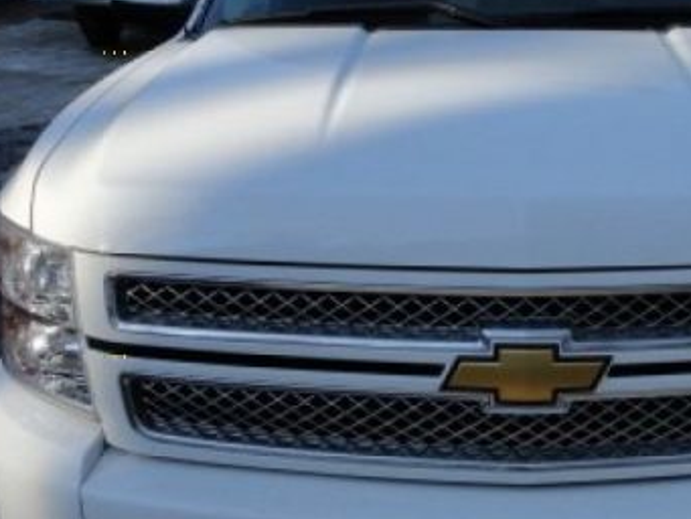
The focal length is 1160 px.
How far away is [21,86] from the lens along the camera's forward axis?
11.0 meters

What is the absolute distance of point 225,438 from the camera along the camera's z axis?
2.02 meters

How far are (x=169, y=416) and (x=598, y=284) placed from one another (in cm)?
77

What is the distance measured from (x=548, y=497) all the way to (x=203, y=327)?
2.07 feet

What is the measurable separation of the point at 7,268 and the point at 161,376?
40cm

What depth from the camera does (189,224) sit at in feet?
6.40

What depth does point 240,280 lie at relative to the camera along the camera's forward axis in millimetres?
1929

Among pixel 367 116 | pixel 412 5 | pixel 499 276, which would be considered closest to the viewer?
pixel 499 276

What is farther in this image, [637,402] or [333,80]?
[333,80]

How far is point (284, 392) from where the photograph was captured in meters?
1.97

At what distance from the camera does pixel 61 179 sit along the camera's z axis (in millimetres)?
2132

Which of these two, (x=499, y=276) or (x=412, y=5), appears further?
(x=412, y=5)

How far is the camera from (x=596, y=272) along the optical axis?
181 cm

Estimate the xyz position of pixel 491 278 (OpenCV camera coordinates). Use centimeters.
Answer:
(23, 3, 183)

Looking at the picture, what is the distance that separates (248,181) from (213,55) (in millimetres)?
875

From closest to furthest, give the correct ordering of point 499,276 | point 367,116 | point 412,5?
point 499,276 < point 367,116 < point 412,5

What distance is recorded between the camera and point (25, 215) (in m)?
2.14

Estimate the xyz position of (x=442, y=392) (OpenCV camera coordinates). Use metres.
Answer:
(0.16, 0.22, 1.89)

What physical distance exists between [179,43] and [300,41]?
414 mm

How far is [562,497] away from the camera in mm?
1869

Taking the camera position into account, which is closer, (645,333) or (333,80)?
(645,333)

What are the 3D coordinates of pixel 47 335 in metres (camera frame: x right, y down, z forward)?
(-0.52, 0.13, 2.14)

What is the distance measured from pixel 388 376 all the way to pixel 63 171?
71 centimetres
